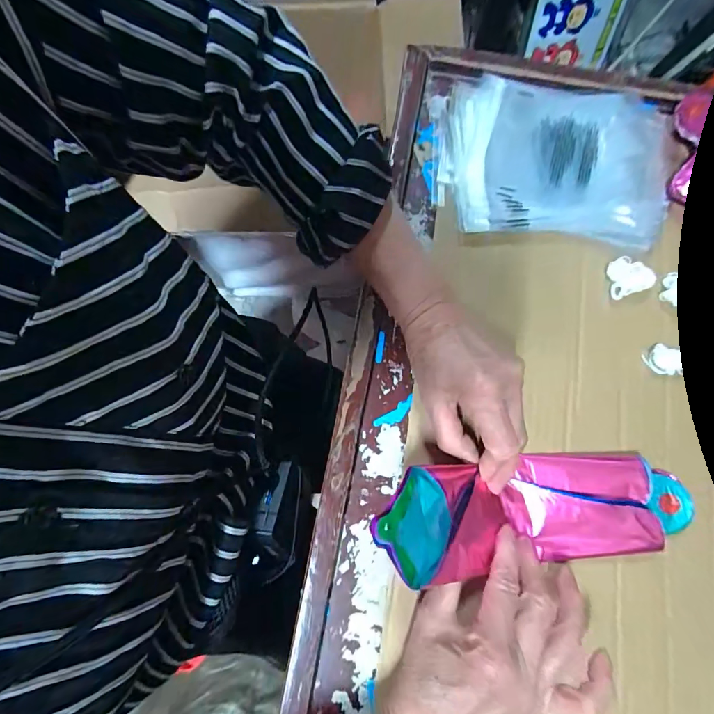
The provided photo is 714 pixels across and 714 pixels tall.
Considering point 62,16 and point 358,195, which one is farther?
point 358,195

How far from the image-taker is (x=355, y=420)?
0.324 m

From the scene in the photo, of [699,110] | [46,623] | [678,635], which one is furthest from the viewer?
[699,110]

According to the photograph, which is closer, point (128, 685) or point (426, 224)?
point (128, 685)

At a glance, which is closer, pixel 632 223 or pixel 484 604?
pixel 484 604

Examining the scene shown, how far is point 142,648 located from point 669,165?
58.3cm

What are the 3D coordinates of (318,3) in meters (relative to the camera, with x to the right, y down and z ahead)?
(-0.063, -0.576, 0.635)

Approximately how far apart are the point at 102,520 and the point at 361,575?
20.4 centimetres

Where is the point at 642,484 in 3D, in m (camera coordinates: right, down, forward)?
(0.228, 0.102, 0.311)

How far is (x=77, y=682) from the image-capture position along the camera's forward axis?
0.177m

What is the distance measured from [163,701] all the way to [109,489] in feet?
2.702

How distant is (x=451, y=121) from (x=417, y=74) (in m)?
0.058

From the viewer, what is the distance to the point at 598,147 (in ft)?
1.262

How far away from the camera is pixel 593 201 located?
37.2 cm

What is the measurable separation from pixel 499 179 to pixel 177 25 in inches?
11.13

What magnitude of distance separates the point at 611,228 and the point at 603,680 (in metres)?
0.356

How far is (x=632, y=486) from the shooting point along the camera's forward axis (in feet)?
1.023

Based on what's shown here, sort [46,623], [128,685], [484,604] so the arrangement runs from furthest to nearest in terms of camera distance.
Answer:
[484,604]
[128,685]
[46,623]

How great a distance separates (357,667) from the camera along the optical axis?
29.6cm

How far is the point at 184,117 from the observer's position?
9.24 inches

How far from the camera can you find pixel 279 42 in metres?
0.247

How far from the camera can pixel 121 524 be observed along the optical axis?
18.7 centimetres

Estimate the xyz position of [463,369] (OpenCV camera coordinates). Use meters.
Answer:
(0.075, 0.009, 0.272)
